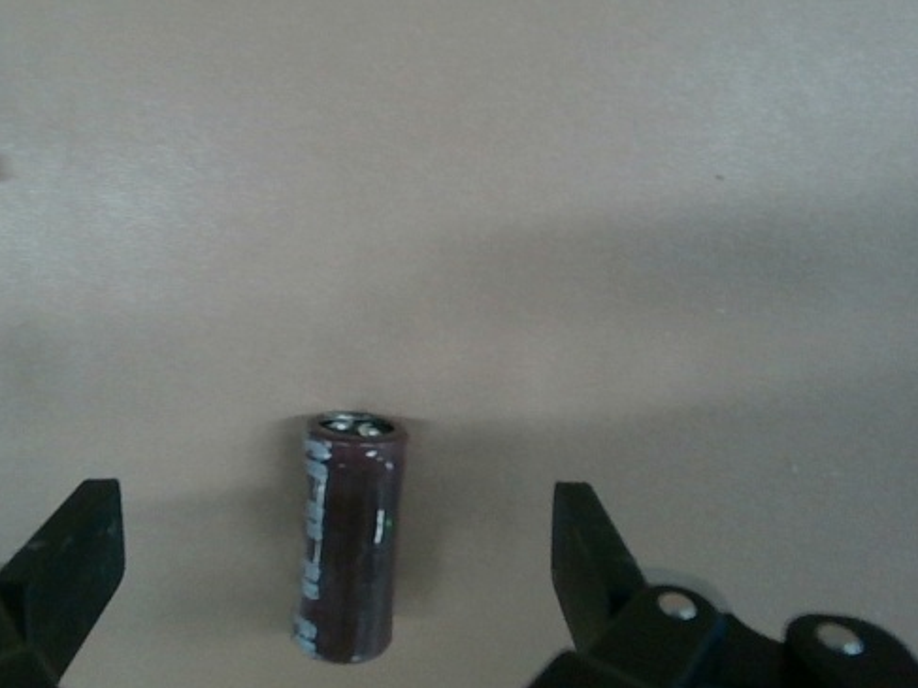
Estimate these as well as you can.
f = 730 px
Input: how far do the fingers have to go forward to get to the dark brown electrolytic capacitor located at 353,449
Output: Around 1.2 in forward.
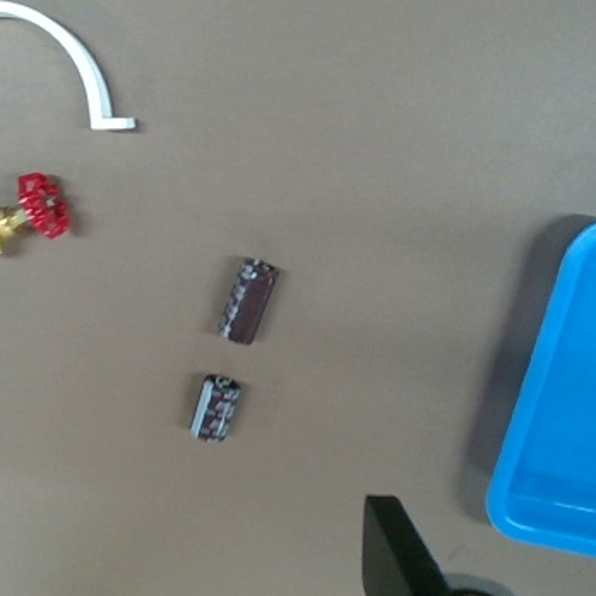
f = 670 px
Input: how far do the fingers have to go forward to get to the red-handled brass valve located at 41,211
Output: Around 12.6 in forward.
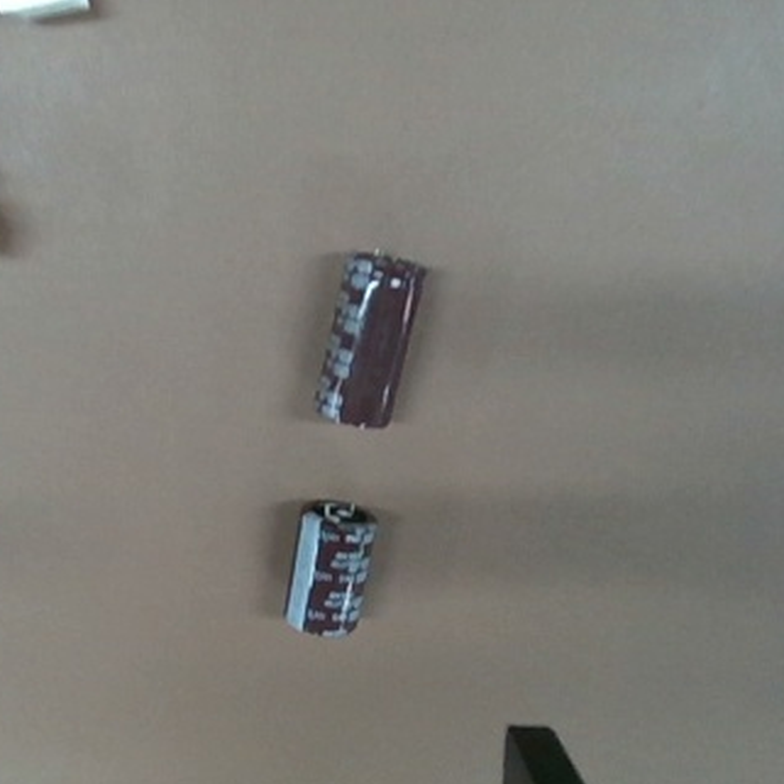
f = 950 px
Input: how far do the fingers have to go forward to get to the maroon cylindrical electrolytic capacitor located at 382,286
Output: Around 7.1 in forward.
